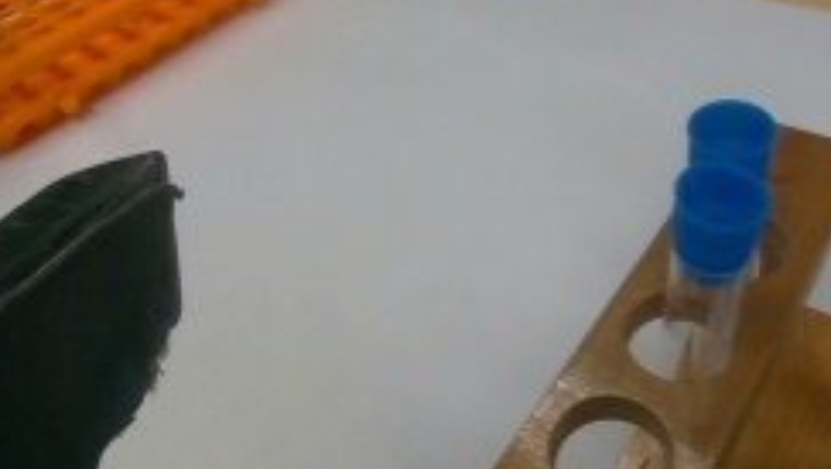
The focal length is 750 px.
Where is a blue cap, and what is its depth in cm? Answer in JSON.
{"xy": [719, 193], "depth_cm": 13.2}
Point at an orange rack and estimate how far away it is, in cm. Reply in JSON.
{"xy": [59, 29], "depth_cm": 41.5}
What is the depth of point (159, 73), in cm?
45.2
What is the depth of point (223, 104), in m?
0.412
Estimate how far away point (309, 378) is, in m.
0.263
